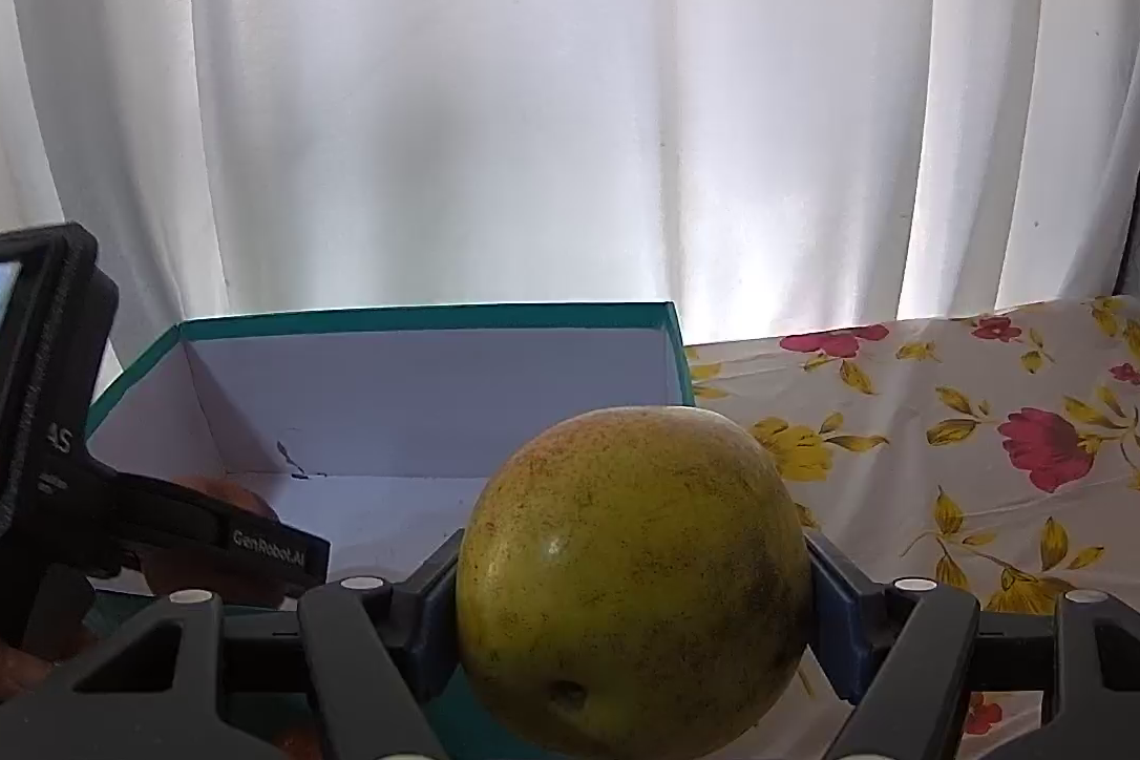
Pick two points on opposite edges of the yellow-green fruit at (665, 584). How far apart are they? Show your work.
Actual size ≈ 5.1 cm
Endpoints: (456, 584), (810, 584)
Size in the image = 810 − 456 = 354 px
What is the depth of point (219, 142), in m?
0.43
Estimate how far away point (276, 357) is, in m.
0.41
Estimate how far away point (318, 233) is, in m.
0.49
